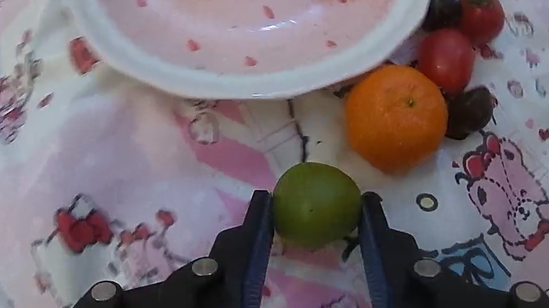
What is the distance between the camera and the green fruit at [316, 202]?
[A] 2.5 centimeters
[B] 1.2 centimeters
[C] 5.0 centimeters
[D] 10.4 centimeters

D

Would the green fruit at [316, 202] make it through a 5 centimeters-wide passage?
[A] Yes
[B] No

A

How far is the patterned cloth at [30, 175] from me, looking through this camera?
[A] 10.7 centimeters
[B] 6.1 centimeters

A

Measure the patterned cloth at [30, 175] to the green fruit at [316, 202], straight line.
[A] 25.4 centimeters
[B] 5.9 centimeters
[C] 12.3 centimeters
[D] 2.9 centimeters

C

